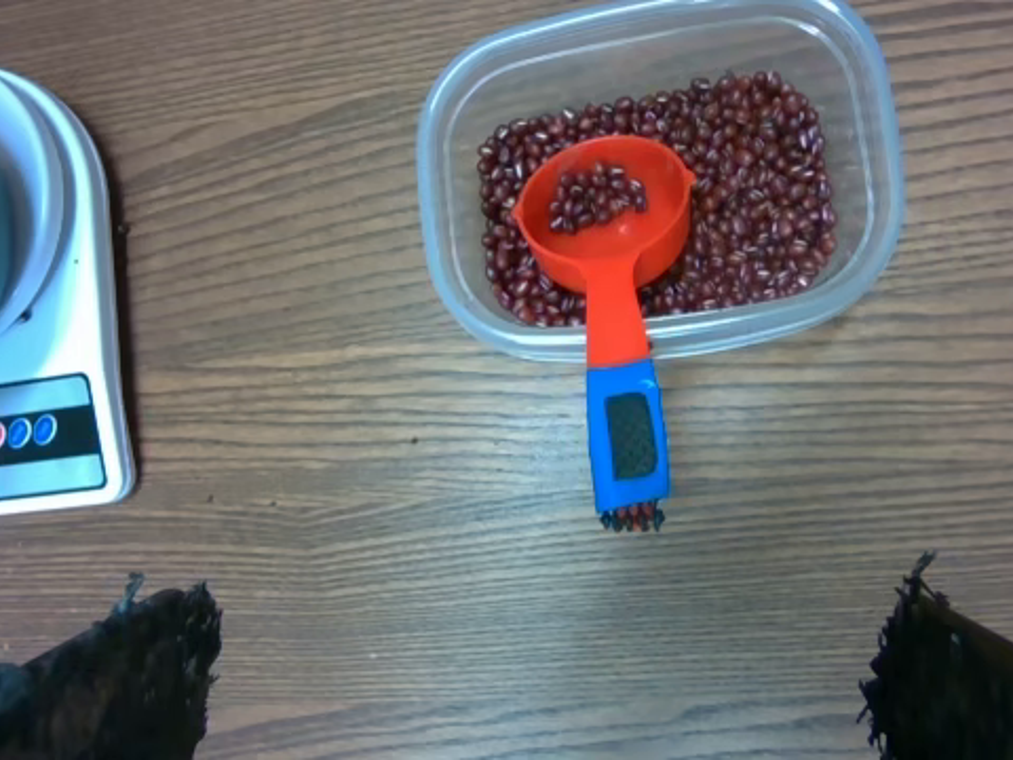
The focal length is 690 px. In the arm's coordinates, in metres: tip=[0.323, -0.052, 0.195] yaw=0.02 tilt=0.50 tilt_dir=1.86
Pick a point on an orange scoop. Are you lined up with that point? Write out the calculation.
Orange scoop: at (606, 212)
Spot straight below the gripper: (608, 516)
Gap right in the image ≈ -0.007 m
Gap up in the image ≈ 0.110 m
Image right, in the arm's axes = (cos(yaw), sin(yaw)) = (cos(0.02), sin(0.02)) = (1.000, 0.020)
Image up, in the arm's axes = (-sin(yaw), cos(yaw)) = (-0.020, 1.000)
Move = gap right × image right + gap up × image up = -0.007 × (1.000, 0.020) + 0.110 × (-0.020, 1.000) = (-0.009, 0.110) m
Goal = tip + move = (0.323, -0.052) + (-0.009, 0.110) = (0.314, 0.058) m
Length of the move = √((-0.009)² + 0.110²) = 0.110 m
Lined up (within 0.02 m)? 0.110 ≥ 0.02, so no
